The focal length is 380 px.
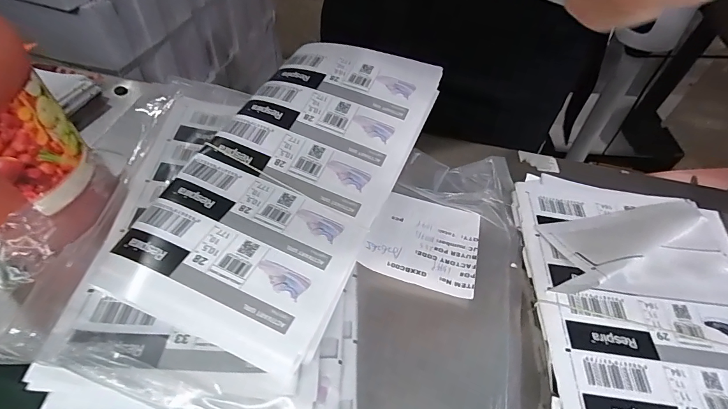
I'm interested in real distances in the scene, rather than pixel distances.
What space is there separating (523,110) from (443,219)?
0.26m

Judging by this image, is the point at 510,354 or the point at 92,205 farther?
the point at 92,205

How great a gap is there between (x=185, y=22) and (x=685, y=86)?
1381mm

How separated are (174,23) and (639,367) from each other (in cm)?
107.4

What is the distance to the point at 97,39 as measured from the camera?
741mm

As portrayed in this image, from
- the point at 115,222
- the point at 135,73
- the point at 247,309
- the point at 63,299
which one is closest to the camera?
the point at 247,309

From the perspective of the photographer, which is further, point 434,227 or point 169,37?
point 169,37

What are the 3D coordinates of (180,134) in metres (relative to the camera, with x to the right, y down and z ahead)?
(-0.151, -0.058, 0.312)

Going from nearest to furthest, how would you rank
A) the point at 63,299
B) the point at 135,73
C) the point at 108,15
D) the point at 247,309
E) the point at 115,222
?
the point at 247,309 → the point at 63,299 → the point at 115,222 → the point at 108,15 → the point at 135,73

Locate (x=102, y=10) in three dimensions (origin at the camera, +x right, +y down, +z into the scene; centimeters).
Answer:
(-51.1, -38.0, 74.5)

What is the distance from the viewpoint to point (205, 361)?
0.663 feet

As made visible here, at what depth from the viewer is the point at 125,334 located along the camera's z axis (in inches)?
8.42

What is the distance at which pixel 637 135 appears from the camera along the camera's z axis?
1.02 meters

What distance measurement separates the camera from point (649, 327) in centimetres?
24.5

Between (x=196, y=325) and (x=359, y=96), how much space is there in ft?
0.63

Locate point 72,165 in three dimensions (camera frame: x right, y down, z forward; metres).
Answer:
(-0.196, -0.026, 0.256)

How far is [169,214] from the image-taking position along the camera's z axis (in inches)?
9.37

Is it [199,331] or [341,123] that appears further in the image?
[341,123]

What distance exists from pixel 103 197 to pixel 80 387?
0.14 metres

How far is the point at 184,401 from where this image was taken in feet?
0.61

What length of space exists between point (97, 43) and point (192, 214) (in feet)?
2.38

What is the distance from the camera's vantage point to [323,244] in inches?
9.21

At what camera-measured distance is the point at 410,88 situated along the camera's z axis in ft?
0.96
